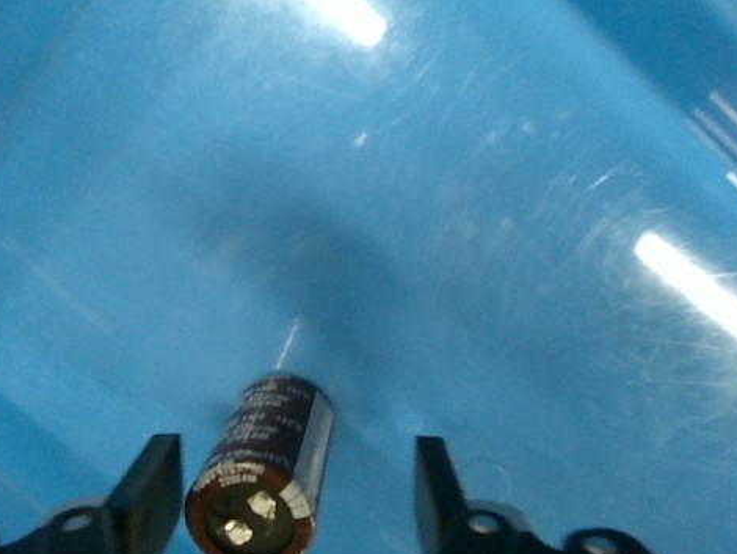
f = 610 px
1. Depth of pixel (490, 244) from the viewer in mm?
About 164 mm
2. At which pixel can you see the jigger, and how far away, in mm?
This photo doesn't show any jigger.
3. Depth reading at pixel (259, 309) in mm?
About 172 mm
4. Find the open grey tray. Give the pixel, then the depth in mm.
I can't tell, because I don't see any open grey tray.
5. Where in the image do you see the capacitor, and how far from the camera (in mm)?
(268, 473), 136 mm
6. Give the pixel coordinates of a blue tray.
(533, 187)
